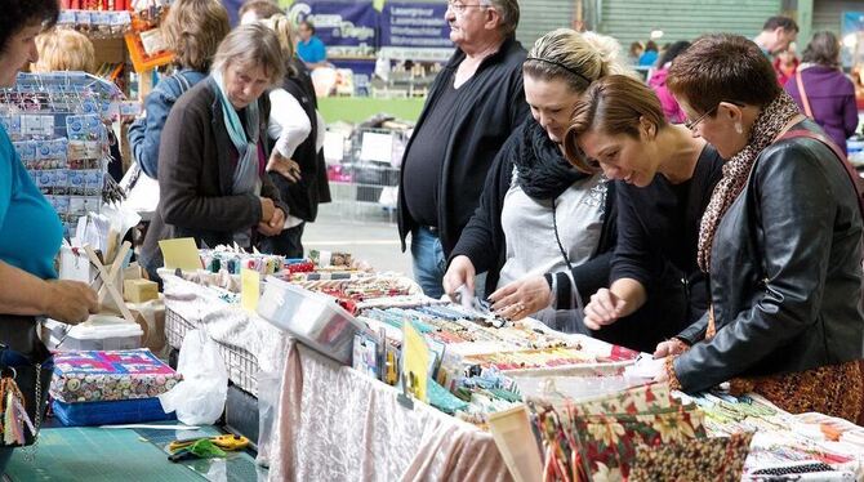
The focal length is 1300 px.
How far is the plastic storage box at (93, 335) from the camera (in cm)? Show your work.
Endpoints: (43, 332), (143, 330)
Physical size ≈ 31.3 cm
Size in the image = sqrt((143 - 43)^2 + (332 - 330)^2) = 100 px
Distance from the camera = focal length * physical size / size in the image = 1300 * 31.3 / 100 = 406.9 cm
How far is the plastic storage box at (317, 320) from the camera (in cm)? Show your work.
Endpoints: (263, 283), (361, 332)
Physical size ≈ 24.3 cm
Size in the image = sqrt((361 - 263)^2 + (332 - 283)^2) = 110 px
Distance from the camera = focal length * physical size / size in the image = 1300 * 24.3 / 110 = 287.2 cm
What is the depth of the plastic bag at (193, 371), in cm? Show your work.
Endpoints: (193, 329), (193, 425)
Physical size ≈ 27.1 cm
Size in the image = 425 - 329 = 96 px
Distance from the camera = focal length * physical size / size in the image = 1300 * 27.1 / 96 = 367.0 cm
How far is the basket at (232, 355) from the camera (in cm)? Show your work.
Endpoints: (164, 333), (257, 384)
Physical size ≈ 29.7 cm
Size in the image = sqrt((257 - 164)^2 + (384 - 333)^2) = 106 px
Distance from the camera = focal length * physical size / size in the image = 1300 * 29.7 / 106 = 364.2 cm
